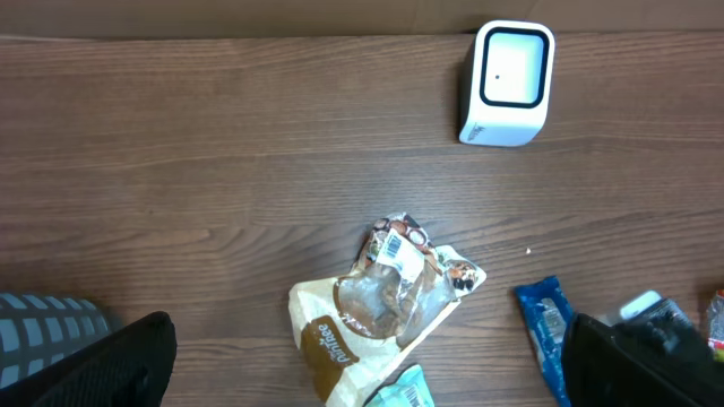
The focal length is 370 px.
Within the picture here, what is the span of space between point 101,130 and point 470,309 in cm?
49.7

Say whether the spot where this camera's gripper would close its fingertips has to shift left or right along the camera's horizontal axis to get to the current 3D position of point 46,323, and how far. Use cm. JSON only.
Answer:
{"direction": "left", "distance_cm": 24.9}

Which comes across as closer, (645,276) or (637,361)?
(637,361)

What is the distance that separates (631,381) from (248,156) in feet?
1.438

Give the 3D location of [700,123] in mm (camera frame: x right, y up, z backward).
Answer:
(448, 109, -483)

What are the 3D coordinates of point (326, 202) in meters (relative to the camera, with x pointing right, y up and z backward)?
(-0.045, 0.003, -0.442)

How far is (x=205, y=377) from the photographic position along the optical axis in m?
0.399

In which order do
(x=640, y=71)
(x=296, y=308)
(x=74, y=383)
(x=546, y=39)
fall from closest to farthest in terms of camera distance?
1. (x=74, y=383)
2. (x=296, y=308)
3. (x=546, y=39)
4. (x=640, y=71)

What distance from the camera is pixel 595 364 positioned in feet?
0.254

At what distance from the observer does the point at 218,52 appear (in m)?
0.478

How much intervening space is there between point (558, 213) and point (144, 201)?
1.646 ft

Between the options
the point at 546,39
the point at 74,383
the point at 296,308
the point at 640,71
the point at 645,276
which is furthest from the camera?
the point at 640,71

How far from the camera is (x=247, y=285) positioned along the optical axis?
41.9 centimetres

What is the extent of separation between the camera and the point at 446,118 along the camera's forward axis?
47.1cm

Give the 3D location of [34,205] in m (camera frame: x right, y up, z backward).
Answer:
(-0.389, 0.000, -0.429)

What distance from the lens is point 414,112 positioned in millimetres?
470

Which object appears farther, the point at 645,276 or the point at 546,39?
the point at 645,276

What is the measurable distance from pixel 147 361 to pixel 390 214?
1.218 ft

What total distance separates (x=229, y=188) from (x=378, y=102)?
0.215m

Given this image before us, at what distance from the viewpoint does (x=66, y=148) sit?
44.5 cm

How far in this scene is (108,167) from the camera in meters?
0.441

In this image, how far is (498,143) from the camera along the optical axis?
1.491ft

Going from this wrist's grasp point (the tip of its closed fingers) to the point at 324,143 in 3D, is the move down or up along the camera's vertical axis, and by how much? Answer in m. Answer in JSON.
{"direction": "up", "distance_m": 0.111}

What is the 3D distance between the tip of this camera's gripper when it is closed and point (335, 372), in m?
0.302

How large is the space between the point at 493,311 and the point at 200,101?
1.445 feet

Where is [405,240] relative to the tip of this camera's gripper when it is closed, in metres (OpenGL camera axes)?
(0.046, -0.003, -0.298)

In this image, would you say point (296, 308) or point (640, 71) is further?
point (640, 71)
